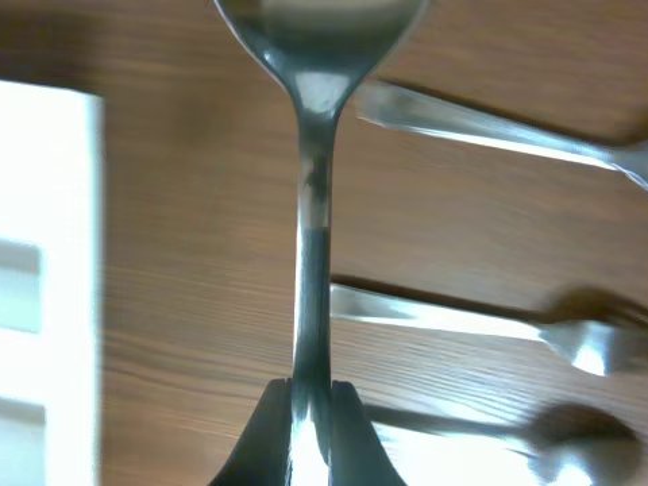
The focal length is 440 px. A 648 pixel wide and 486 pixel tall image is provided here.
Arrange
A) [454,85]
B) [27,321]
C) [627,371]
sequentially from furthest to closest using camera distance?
1. [27,321]
2. [627,371]
3. [454,85]

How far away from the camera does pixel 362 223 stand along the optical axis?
23.0 centimetres

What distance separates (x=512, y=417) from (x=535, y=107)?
16.6 cm

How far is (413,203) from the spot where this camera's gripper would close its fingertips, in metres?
0.150

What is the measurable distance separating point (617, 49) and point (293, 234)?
6.87 inches

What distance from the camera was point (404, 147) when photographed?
219 mm

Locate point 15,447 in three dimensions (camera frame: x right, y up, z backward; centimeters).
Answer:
(-20.2, -13.4, -27.7)

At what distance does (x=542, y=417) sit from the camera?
24.6cm

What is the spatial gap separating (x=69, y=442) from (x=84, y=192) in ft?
0.539

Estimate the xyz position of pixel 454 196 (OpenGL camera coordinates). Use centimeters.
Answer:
(6.5, 2.3, -22.3)

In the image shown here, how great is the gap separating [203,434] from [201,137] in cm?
17.9

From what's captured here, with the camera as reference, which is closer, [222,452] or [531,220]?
[531,220]

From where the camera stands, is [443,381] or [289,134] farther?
[443,381]

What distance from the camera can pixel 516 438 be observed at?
0.820ft

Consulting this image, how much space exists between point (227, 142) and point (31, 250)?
133 mm

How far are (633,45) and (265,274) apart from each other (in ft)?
0.679

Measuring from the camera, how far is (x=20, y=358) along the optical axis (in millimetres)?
265

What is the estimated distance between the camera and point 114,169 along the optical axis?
9.23 inches

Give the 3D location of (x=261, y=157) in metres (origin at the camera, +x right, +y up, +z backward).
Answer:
(-0.033, 0.045, -0.226)

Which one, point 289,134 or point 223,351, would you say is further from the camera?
point 223,351

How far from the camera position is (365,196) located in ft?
0.743

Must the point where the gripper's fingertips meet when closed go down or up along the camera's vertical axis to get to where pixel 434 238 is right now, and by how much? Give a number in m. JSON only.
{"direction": "up", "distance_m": 0.037}

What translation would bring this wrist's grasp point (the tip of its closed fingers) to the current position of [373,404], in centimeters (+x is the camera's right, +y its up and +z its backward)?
(3.2, -5.8, -15.8)

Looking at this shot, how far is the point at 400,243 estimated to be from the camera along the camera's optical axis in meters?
0.230

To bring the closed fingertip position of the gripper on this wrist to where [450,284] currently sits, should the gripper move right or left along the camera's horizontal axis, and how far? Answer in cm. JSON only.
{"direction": "right", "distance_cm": 7.0}

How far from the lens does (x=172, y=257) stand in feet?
0.798

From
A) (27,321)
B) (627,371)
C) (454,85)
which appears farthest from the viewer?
(27,321)
